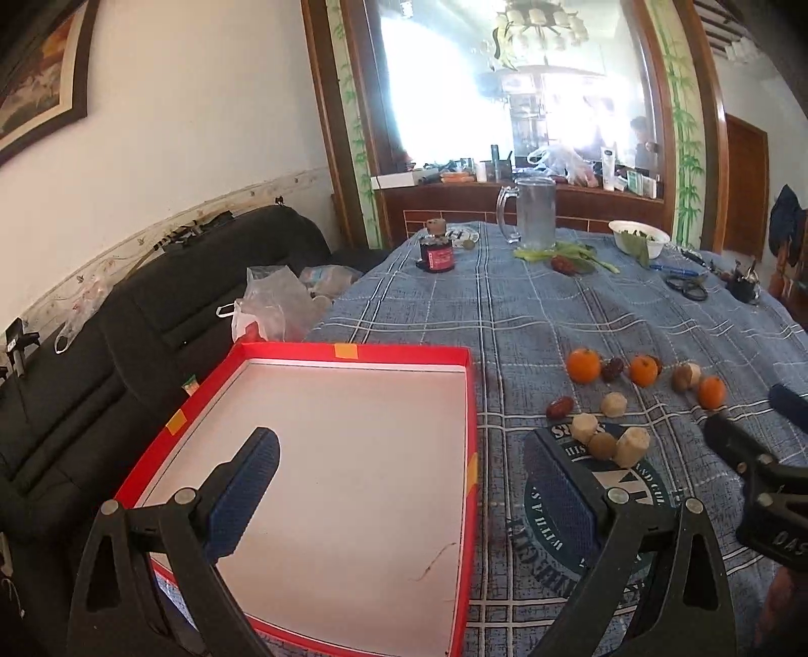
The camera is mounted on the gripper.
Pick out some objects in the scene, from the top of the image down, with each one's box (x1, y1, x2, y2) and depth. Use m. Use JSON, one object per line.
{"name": "white plastic bag", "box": [527, 144, 599, 187], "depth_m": 0.908}
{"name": "clear glass mug", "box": [496, 176, 556, 250], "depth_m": 0.489}
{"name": "white bowl", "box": [609, 220, 671, 260], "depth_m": 0.457}
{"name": "green leafy vegetable", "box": [621, 231, 650, 269], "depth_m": 0.472}
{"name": "green leafy vegetable", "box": [514, 242, 620, 274], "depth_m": 0.510}
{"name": "white plastic bag", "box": [300, 265, 362, 300], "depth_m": 1.056}
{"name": "white plastic bag", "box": [231, 266, 331, 343], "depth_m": 0.755}
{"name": "red and white tray", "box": [117, 343, 478, 657], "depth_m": 0.166}
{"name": "orange fruit", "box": [566, 348, 601, 385], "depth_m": 0.254}
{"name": "orange fruit", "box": [629, 355, 659, 387], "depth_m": 0.231}
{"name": "beige cylindrical food piece", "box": [601, 392, 627, 418], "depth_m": 0.219}
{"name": "beige cylindrical food piece", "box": [571, 413, 598, 445], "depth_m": 0.209}
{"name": "beige cylindrical food piece", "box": [613, 427, 650, 469], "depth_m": 0.172}
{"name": "beige cylindrical food piece", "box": [587, 433, 617, 461], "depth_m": 0.187}

